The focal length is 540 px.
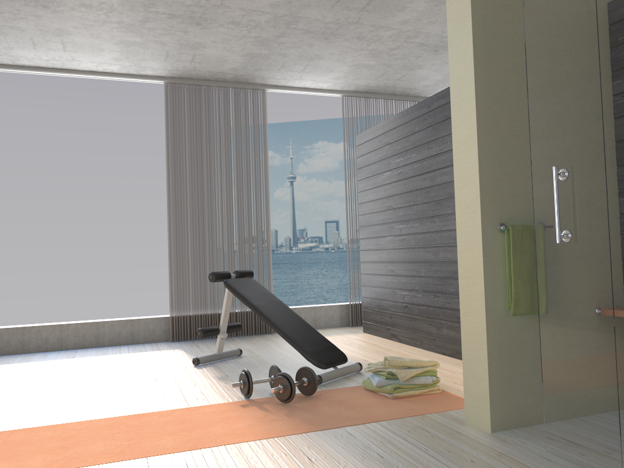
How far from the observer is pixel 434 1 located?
13.6 ft

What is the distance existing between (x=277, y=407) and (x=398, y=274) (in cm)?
236

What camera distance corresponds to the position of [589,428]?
79.3 inches

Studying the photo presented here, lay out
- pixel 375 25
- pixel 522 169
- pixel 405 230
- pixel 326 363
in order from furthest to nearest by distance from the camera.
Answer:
pixel 405 230, pixel 375 25, pixel 326 363, pixel 522 169

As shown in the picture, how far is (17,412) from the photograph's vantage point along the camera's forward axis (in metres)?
3.13

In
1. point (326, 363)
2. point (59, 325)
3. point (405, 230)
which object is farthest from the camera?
point (59, 325)

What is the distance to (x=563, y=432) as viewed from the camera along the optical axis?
2.13m

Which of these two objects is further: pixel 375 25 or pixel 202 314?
pixel 202 314

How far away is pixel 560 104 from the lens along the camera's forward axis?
2118 millimetres

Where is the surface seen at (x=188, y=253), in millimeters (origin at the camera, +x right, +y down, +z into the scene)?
(-1307, 203, 5724)

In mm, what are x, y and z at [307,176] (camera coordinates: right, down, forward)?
(-303, -3814, 35796)

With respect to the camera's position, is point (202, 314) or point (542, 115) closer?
point (542, 115)

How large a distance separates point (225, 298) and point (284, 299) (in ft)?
104

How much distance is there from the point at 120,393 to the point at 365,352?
2.05 m

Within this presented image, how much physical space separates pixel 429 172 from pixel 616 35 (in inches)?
106

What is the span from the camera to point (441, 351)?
4.43 meters

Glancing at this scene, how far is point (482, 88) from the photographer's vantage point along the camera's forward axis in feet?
8.49

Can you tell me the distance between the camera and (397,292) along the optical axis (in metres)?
5.11

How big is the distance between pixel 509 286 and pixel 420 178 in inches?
88.9

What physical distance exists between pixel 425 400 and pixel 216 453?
50.3 inches

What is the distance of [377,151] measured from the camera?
17.8 feet

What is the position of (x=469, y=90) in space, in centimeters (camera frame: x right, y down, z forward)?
(76, -69, 261)

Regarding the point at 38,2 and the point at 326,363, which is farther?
the point at 38,2
